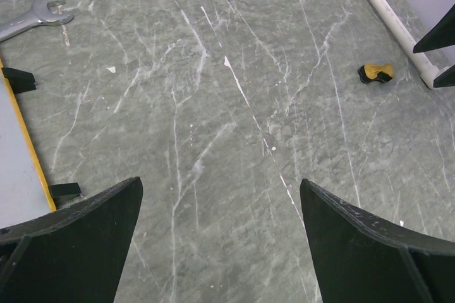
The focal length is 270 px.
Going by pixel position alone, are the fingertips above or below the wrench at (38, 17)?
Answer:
Below
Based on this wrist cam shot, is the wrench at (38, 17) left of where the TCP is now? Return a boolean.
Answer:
True
